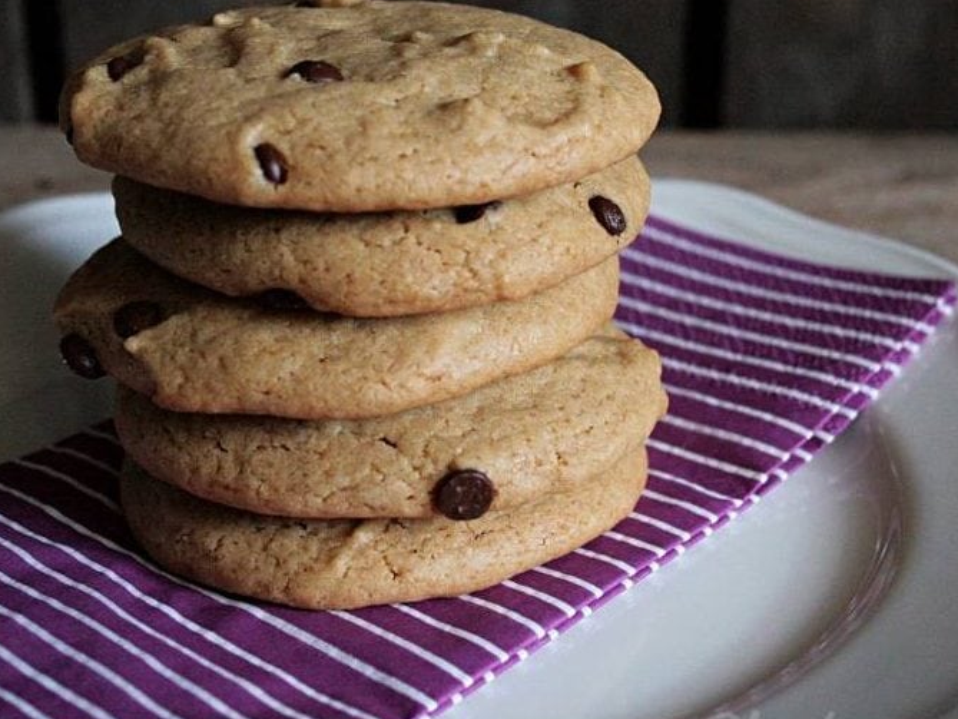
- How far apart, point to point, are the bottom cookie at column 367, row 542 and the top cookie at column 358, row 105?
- around 0.064 m
